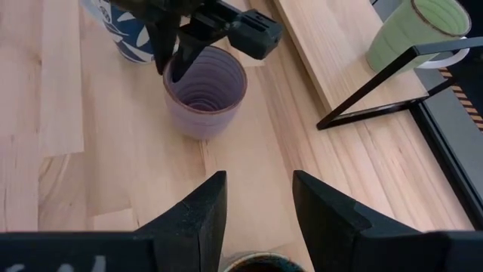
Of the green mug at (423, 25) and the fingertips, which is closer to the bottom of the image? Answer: The fingertips.
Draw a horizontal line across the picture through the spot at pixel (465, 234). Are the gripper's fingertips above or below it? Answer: Above.
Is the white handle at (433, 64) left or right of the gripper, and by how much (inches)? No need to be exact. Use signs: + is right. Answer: 11
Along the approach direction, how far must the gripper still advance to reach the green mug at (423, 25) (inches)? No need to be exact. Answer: 9
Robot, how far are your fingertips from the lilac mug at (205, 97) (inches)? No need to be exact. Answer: 9
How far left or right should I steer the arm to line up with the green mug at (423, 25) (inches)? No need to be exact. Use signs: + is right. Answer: 9
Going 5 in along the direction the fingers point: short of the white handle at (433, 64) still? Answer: Yes.
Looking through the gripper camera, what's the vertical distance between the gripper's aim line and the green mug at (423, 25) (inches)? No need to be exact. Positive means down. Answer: -3
